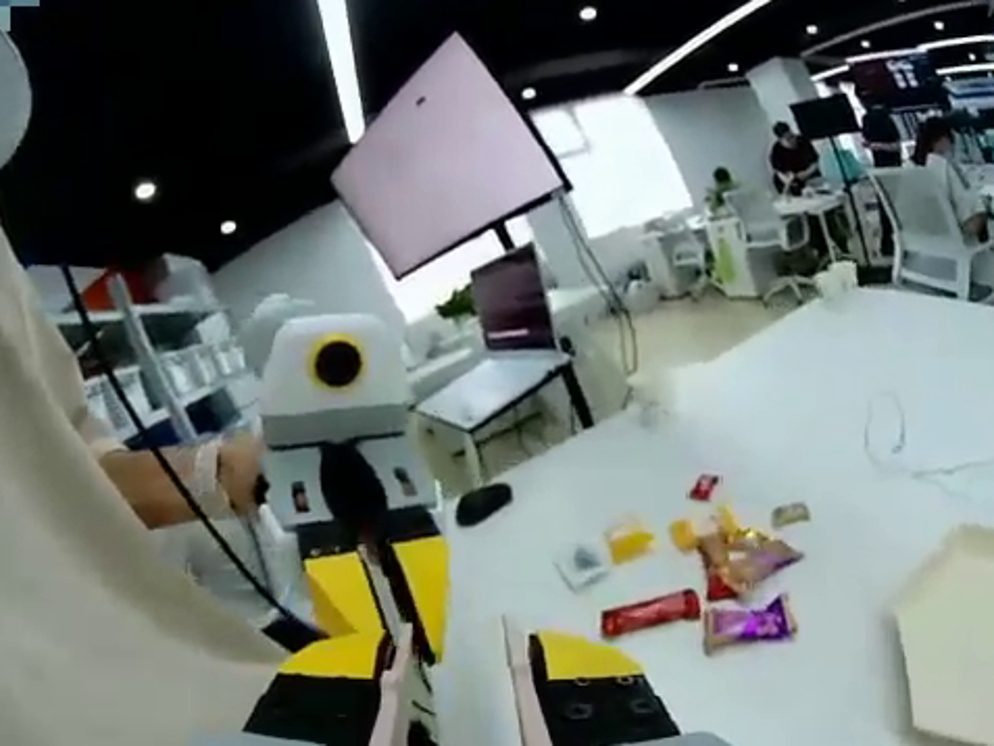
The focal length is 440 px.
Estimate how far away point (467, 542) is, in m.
0.644
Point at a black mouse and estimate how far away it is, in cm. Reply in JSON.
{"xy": [484, 501], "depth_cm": 69.0}
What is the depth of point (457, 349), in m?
2.390
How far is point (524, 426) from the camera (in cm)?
307.9
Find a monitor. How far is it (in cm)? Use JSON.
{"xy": [446, 163], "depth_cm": 74.0}
